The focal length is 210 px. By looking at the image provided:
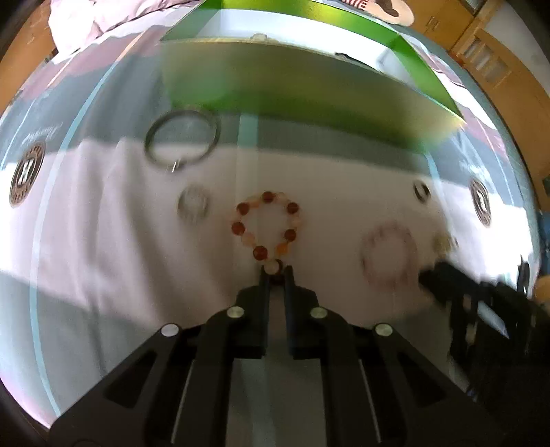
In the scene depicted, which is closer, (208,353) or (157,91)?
(208,353)

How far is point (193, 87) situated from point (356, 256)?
177 mm

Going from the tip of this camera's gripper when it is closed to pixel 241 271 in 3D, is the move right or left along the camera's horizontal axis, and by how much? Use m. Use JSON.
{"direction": "left", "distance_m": 0.021}

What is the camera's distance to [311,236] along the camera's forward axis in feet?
0.466

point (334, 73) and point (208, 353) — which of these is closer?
point (208, 353)

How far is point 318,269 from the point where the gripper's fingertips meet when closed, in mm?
29

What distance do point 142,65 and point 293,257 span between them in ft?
0.910

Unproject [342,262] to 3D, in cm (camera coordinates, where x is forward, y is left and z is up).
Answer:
(14.0, -4.7, -3.1)

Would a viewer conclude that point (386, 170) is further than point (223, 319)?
Yes

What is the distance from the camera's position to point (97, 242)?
109 millimetres

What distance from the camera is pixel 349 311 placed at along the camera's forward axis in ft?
0.425

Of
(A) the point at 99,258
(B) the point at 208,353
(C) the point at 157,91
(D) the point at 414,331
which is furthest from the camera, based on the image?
(C) the point at 157,91

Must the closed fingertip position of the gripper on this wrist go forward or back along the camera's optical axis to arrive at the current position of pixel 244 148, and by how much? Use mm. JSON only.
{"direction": "forward", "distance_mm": 24}

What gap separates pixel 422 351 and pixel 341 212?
0.151 metres

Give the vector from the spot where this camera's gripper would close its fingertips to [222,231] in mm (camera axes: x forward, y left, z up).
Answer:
(1, 33, 27)

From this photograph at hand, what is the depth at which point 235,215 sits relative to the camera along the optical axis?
137 millimetres

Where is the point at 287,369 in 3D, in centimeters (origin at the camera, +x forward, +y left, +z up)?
(11.0, -0.8, -9.6)

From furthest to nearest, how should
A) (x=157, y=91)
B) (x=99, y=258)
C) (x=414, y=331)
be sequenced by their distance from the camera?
(x=157, y=91), (x=414, y=331), (x=99, y=258)

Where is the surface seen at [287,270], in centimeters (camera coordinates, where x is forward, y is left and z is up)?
(12.0, -0.7, -3.0)

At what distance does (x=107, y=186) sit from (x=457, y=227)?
0.343 metres

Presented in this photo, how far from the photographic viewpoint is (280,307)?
124 millimetres

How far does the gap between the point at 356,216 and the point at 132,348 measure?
187mm

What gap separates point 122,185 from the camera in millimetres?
125

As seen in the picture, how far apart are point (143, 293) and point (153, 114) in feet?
0.483

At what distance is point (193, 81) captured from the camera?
0.410 ft

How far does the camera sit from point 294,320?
78 mm

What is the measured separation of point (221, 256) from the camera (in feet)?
0.416
